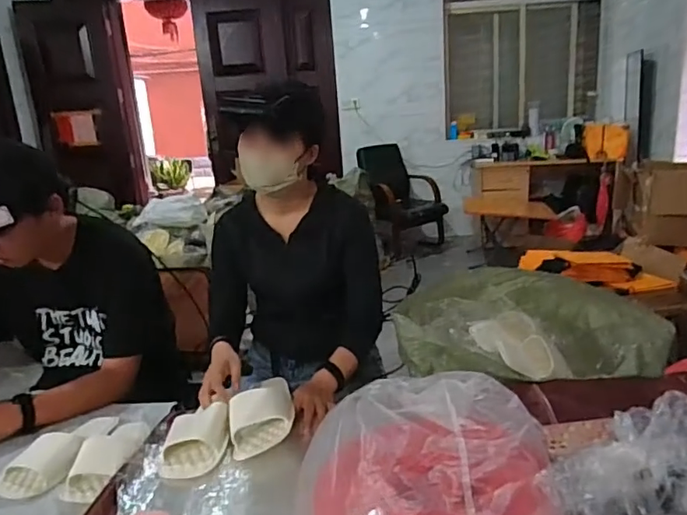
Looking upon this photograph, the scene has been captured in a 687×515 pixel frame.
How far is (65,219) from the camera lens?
1328 mm

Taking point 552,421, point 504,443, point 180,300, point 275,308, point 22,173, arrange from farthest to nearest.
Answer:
point 180,300
point 275,308
point 22,173
point 552,421
point 504,443

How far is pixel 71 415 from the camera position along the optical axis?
1.146 meters

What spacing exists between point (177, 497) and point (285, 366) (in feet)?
1.750

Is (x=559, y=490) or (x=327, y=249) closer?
(x=559, y=490)

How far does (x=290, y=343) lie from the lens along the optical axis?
1.389 meters

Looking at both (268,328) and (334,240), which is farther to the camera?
(268,328)

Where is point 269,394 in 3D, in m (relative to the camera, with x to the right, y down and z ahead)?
(-0.140, 0.260, 1.008)

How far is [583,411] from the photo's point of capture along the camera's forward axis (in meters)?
0.984

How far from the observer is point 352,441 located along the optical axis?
70.5 centimetres

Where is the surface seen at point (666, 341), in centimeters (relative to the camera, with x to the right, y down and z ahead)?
(77.8, 20.4, 121.9)

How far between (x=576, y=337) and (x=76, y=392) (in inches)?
48.94

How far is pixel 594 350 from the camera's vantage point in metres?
1.371

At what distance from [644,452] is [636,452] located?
0.010 meters

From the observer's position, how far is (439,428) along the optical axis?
724 millimetres

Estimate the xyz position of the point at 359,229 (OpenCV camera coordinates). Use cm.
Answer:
(3.9, -6.8, 125.9)

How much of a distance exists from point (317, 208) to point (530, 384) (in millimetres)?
629

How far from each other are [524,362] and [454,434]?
519 mm

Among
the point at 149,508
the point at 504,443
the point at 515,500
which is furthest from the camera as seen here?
the point at 149,508

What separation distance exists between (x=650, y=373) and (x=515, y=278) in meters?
0.389

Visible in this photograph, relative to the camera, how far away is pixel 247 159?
1.130 meters

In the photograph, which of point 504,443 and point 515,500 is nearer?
point 515,500

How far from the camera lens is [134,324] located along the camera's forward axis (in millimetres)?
1391
